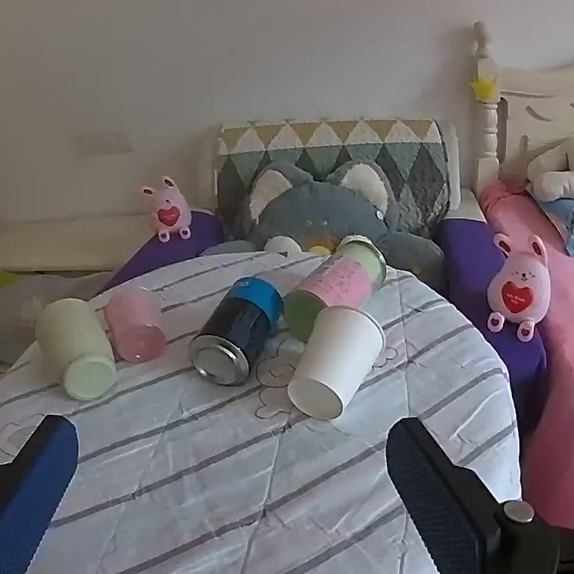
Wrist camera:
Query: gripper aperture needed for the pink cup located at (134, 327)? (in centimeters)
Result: 6.0cm
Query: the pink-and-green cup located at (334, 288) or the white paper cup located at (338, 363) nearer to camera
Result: the white paper cup
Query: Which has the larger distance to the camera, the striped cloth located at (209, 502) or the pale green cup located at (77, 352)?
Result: the pale green cup
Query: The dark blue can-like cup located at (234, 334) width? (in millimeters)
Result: 62mm
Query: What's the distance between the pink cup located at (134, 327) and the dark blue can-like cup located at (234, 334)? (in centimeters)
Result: 11.6cm
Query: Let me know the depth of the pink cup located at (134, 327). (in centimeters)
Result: 46.4cm
